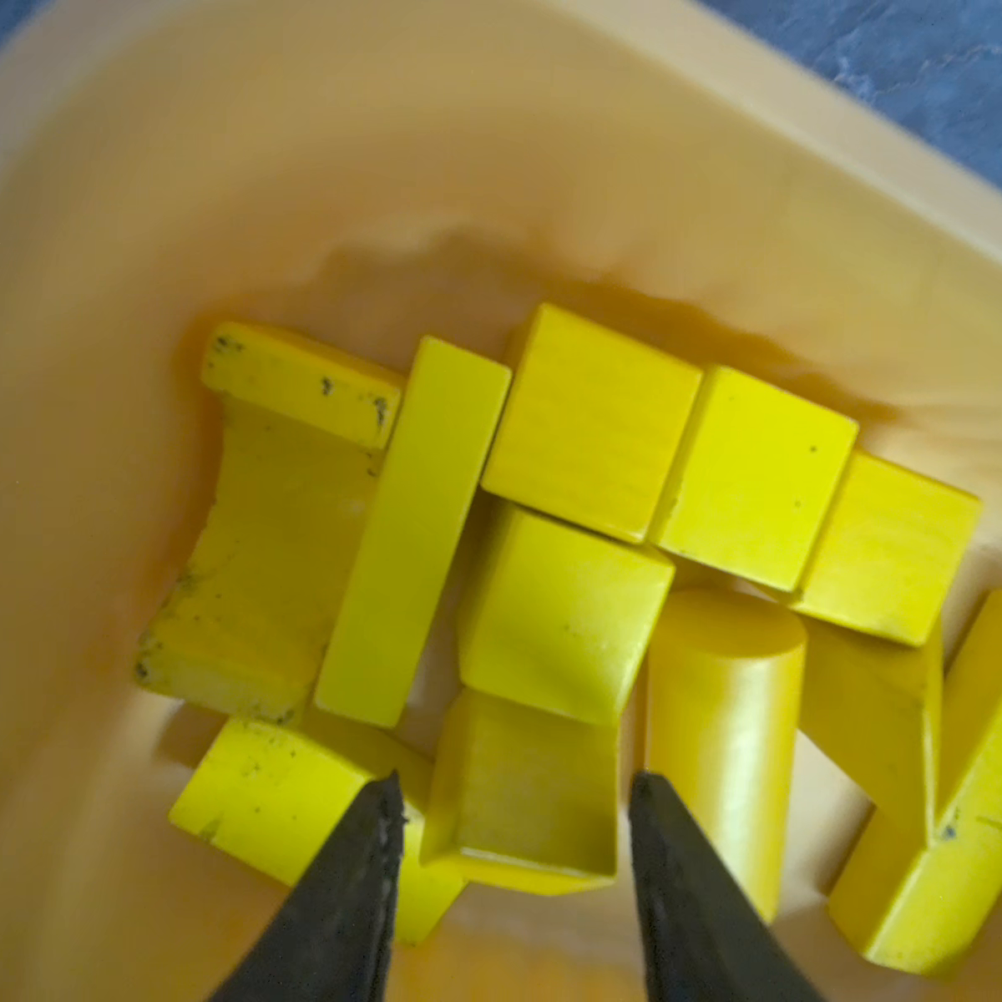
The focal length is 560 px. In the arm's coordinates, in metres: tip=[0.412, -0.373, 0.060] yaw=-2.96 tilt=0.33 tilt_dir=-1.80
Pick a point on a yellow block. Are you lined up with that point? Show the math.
Yellow block: at (520, 798)
Going straight down, the gripper lands at: (504, 812)
Error right in the image ≈ 0.003 m
Error up in the image ≈ 0.001 m
Image right, in the arm's axes = (cos(yaw), sin(yaw)) = (cos(-2.96), sin(-2.96)) = (-0.984, -0.181)
Image up, in the arm's axes = (-sin(yaw), cos(yaw)) = (0.181, -0.984)
Move = error right × image right + error up × image up = 0.003 × (-0.984, -0.181) + 0.001 × (0.181, -0.984) = (-0.003, -0.002) m
Goal = tip + move = (0.412, -0.373) + (-0.003, -0.002) = (0.409, -0.375) m
Length of the move = √((-0.003)² + (-0.002)²) = 0.004 m
Lined up (within 0.02 m)? 0.004 < 0.02, so yes
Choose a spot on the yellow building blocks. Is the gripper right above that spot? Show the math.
Yellow building blocks: at (589, 424)
Going straight down, the gripper lands at: (504, 812)
Error right in the image ≈ 0.014 m
Error up in the image ≈ 0.060 m
Image right, in the arm's axes = (cos(yaw), sin(yaw)) = (cos(-2.96), sin(-2.96)) = (-0.984, -0.181)
Image up, in the arm's axes = (-sin(yaw), cos(yaw)) = (0.181, -0.984)
Move = error right × image right + error up × image up = 0.014 × (-0.984, -0.181) + 0.060 × (0.181, -0.984) = (-0.003, -0.062) m
Goal = tip + move = (0.412, -0.373) + (-0.003, -0.062) = (0.409, -0.435) m
Length of the move = √((-0.003)² + (-0.062)²) = 0.062 m
Lined up (within 0.02 m)? 0.062 ≥ 0.02, so no
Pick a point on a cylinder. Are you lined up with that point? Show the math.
Cylinder: at (723, 711)
Going straight down, the gripper lands at: (504, 812)
Error right in the image ≈ 0.042 m
Error up in the image ≈ 0.011 m
Image right, in the arm's axes = (cos(yaw), sin(yaw)) = (cos(-2.96), sin(-2.96)) = (-0.984, -0.181)
Image up, in the arm's axes = (-sin(yaw), cos(yaw)) = (0.181, -0.984)
Move = error right × image right + error up × image up = 0.042 × (-0.984, -0.181) + 0.011 × (0.181, -0.984) = (-0.039, -0.018) m
Goal = tip + move = (0.412, -0.373) + (-0.039, -0.018) = (0.373, -0.391) m
Length of the move = √((-0.039)² + (-0.018)²) = 0.043 m
Lined up (within 0.02 m)? 0.043 ≥ 0.02, so no
